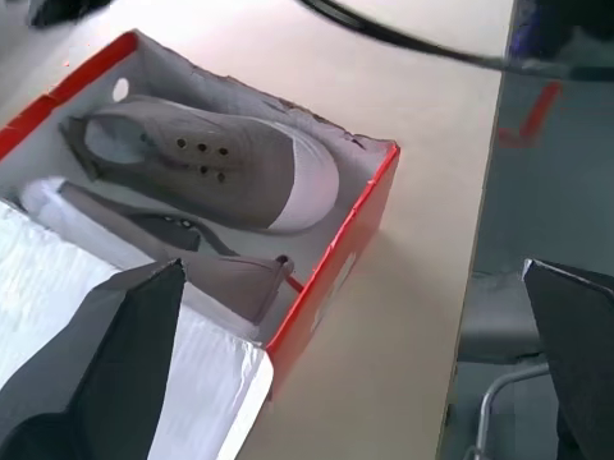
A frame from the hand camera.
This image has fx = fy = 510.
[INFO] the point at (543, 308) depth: 0.09 m.
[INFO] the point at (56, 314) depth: 0.24 m.
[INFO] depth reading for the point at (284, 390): 0.29 m.
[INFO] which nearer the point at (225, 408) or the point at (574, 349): The point at (574, 349).
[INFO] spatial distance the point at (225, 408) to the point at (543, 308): 0.15 m.
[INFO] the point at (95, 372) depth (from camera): 0.07 m.
